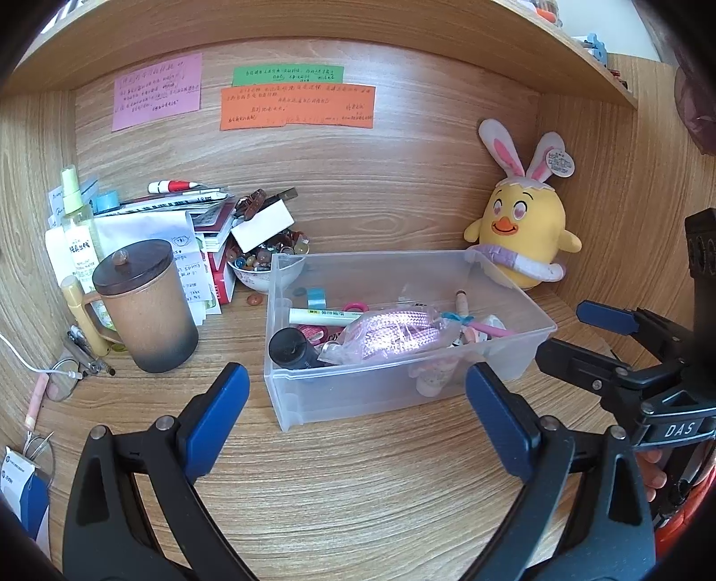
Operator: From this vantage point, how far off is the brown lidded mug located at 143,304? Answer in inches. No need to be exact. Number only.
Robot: 7
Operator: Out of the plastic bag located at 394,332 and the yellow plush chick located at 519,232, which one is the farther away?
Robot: yellow plush chick
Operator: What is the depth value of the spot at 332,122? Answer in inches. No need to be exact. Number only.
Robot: 13
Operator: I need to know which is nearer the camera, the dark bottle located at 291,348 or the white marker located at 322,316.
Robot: dark bottle
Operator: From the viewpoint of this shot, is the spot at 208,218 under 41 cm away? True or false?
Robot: true
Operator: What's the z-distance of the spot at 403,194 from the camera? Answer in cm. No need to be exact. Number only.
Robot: 41
